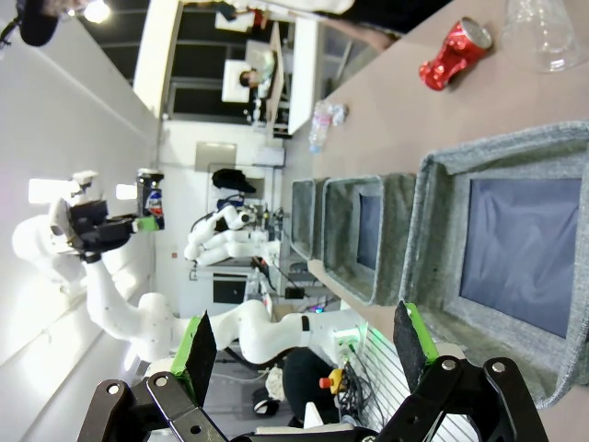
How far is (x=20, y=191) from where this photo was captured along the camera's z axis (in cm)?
181.9

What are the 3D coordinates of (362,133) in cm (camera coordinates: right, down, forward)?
(16.5, -23.5, 78.2)

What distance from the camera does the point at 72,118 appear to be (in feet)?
8.218

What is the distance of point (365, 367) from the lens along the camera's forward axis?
1.003 meters

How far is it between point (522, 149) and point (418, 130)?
30.1cm

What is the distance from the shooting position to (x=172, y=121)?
19.484 ft

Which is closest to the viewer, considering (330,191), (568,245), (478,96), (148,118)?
(568,245)

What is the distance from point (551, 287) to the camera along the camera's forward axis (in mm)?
264

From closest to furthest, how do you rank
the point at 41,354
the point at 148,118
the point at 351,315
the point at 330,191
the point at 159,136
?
the point at 330,191 → the point at 351,315 → the point at 41,354 → the point at 148,118 → the point at 159,136

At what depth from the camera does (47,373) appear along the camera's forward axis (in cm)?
201.0

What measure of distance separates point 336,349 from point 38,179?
2.480 meters

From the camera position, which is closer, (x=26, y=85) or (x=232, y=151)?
(x=26, y=85)

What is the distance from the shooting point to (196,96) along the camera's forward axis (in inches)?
235.23

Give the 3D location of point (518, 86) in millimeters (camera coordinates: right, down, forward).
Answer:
(266, -171, 310)

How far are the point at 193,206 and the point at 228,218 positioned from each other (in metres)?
3.562

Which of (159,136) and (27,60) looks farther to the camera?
(159,136)

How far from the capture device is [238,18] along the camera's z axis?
15.426 feet

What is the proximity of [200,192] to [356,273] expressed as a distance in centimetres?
566.3

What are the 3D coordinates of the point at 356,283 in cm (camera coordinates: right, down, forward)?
(13.4, 11.3, 70.7)

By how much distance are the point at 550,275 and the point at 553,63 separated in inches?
8.93

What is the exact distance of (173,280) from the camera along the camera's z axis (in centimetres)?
591.4

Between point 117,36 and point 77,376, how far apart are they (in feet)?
19.643
